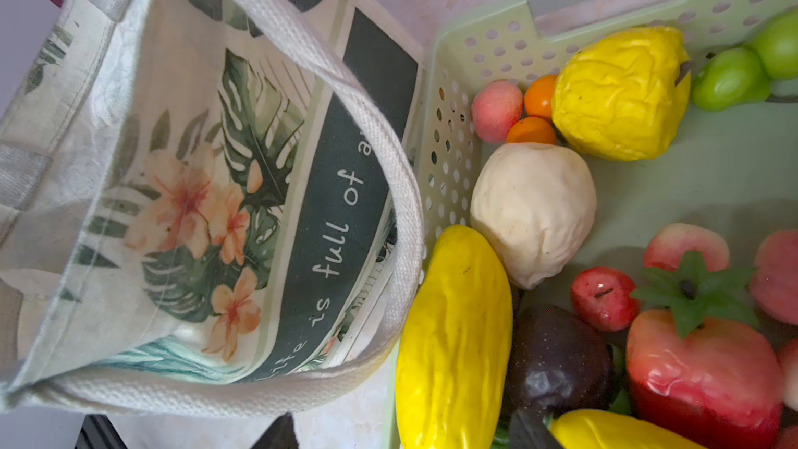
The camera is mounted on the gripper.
Swinging the camera to the left, is the green basket at pixel [762, 169] lost from view later or earlier than the middle of the current shot?

earlier

If the frame stays fixed, which way must the picture move to put the dark purple fruit at pixel [560, 368] in the centre, right or left?

left

